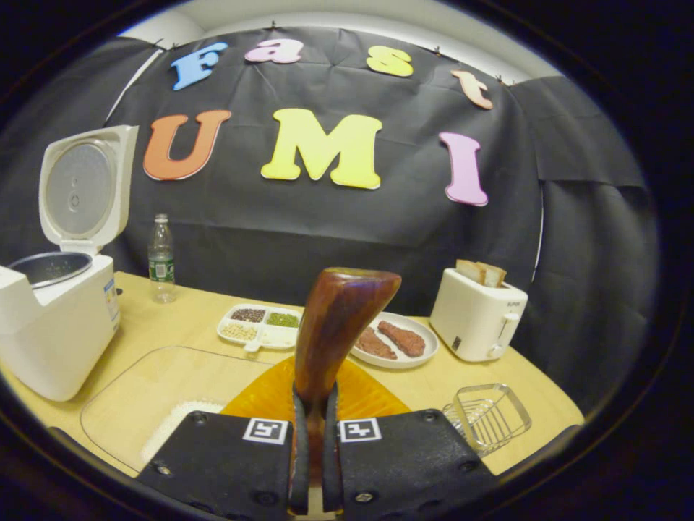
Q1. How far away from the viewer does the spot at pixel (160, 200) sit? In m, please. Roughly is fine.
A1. 0.54 m

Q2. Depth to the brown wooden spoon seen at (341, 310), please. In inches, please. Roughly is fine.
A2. 3 in

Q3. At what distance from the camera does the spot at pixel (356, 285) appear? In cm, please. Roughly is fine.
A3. 8 cm

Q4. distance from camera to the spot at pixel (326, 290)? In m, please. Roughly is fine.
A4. 0.08 m

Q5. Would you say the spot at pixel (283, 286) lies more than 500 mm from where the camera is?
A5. Yes

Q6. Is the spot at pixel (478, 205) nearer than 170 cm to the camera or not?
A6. Yes

